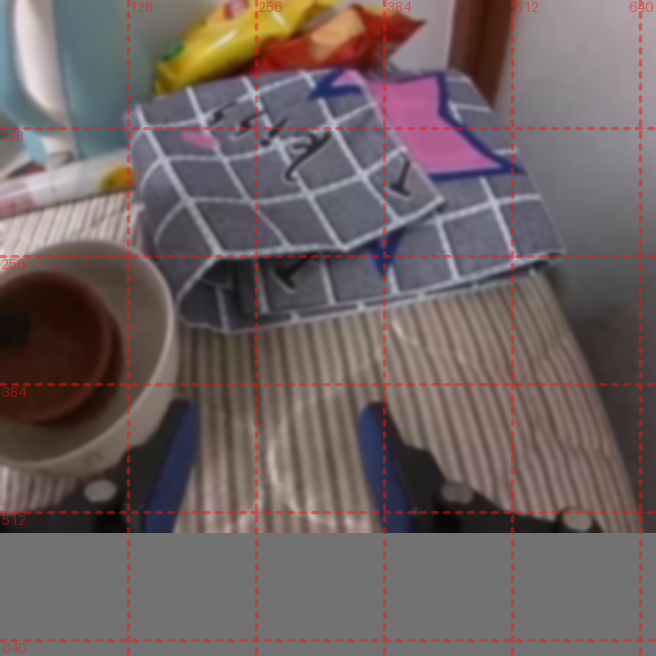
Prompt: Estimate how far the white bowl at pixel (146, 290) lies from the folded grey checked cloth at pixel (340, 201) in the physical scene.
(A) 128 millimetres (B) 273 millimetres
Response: A

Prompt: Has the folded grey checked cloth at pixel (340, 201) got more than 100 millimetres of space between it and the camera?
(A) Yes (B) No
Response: A

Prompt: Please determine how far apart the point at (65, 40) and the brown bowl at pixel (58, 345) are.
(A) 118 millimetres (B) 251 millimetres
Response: B

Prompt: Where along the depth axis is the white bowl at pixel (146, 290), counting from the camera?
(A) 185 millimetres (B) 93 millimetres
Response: A

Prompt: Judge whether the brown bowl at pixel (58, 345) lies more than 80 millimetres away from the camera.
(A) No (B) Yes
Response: B

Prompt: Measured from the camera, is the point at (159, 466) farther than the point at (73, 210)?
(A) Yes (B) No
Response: B

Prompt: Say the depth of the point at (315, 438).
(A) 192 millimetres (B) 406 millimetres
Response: A

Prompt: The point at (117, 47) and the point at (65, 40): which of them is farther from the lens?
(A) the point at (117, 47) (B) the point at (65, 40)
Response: A

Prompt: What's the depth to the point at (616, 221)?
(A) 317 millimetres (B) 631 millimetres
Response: A

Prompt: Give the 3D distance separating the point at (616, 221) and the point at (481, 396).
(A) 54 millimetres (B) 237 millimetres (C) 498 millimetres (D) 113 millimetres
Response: B

